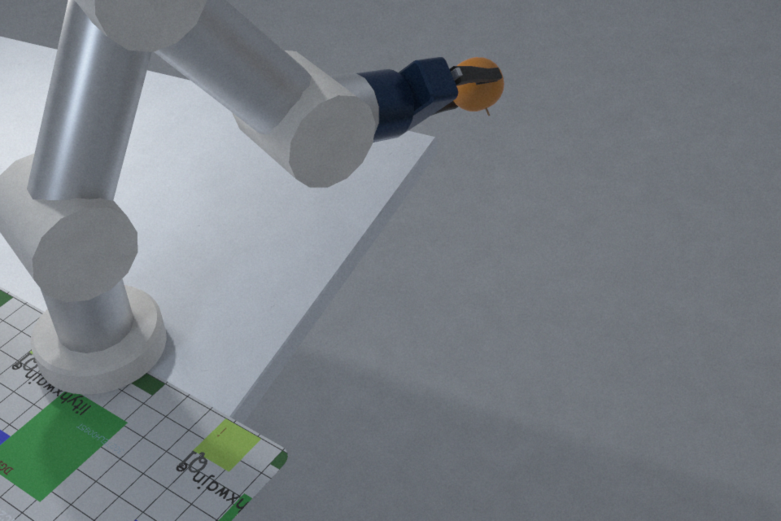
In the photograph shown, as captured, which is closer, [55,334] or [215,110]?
[55,334]

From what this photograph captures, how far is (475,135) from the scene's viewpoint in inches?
109.18

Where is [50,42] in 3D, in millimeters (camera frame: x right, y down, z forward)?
(-1055, -676, 3243)

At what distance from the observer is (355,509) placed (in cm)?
190.9

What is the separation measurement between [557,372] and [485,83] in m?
1.053

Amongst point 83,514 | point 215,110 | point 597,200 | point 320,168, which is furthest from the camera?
point 597,200

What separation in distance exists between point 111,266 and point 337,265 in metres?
0.290

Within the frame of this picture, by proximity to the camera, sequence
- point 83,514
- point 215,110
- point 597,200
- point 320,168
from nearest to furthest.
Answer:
point 83,514 < point 320,168 < point 215,110 < point 597,200

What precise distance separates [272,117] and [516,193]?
163.2cm

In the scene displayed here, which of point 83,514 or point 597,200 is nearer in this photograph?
point 83,514

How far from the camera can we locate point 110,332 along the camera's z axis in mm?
1052

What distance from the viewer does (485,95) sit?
48.10 inches

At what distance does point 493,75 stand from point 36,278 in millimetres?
558

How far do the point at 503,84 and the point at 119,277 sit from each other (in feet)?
1.678

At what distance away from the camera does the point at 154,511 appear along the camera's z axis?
95.2 cm

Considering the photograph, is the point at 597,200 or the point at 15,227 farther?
the point at 597,200

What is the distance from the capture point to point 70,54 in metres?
0.894

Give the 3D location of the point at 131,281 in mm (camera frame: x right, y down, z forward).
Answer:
(-295, 24, 1188)

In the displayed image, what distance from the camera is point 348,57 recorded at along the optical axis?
310.0 centimetres

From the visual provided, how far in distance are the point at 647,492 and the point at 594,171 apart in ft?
3.194

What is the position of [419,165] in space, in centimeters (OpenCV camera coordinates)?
(3.7, -12.2, 134.2)

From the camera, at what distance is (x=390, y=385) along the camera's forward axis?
6.986 feet

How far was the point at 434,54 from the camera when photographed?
3.093 meters
